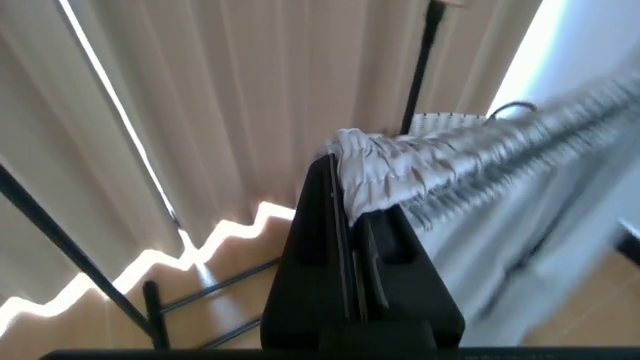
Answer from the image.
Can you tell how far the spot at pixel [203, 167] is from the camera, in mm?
Approximately 941 millimetres.
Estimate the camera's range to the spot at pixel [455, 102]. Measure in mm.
Somewhere near 1303 millimetres.
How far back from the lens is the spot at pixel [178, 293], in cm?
Estimated at 104 centimetres.
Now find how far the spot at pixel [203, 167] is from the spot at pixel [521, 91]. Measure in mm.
It comes to 1289 millimetres.
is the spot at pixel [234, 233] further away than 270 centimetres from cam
no
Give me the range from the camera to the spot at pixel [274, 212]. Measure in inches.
About 48 inches.
